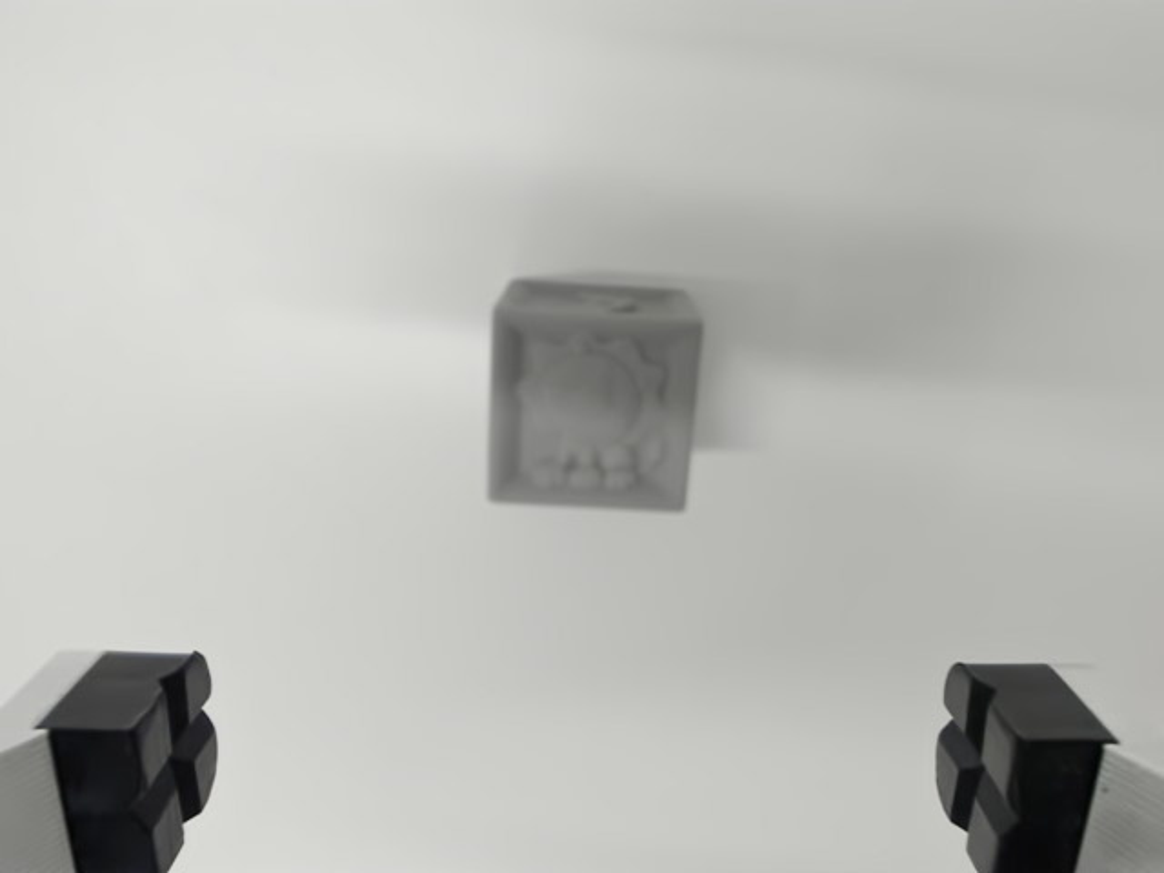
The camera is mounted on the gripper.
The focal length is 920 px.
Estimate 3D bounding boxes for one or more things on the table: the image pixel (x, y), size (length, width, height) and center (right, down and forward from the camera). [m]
gray cube block: [593, 390]; [0.053, 0.053, 0.051]; [0.004, -0.014, 0.267] m

